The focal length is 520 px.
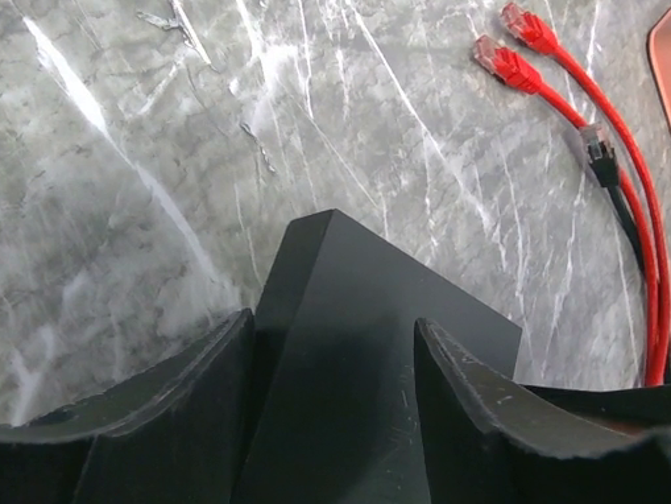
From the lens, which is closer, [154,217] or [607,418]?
[154,217]

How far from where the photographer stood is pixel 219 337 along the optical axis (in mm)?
124

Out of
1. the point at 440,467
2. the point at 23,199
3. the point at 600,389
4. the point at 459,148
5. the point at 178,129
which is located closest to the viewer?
the point at 440,467

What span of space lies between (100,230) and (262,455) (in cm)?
7.3

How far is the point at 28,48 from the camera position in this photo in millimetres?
134

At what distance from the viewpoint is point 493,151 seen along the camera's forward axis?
243 millimetres

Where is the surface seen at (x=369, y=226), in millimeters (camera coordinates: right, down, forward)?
(13, -10, 193)

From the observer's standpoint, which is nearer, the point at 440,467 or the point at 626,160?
the point at 440,467

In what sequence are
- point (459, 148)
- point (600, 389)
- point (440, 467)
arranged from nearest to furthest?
point (440, 467), point (459, 148), point (600, 389)

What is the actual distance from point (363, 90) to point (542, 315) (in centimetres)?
14.2

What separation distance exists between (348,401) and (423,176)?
0.345 feet

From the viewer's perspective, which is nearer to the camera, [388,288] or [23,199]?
[23,199]

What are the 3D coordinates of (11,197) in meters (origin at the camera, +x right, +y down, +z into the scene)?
(-0.079, -0.013, 0.128)

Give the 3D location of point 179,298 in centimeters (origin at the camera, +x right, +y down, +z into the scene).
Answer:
(-4.5, 1.3, 14.9)

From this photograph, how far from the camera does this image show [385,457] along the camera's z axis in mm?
151

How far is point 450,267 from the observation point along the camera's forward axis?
0.710ft

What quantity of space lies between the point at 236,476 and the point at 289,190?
0.091 metres

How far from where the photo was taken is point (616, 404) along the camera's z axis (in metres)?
0.175

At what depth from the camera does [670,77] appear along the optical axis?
355mm

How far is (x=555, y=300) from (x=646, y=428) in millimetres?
103

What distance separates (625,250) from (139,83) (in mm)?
288

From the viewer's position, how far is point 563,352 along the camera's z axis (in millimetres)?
259

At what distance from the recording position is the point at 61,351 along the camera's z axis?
0.131m
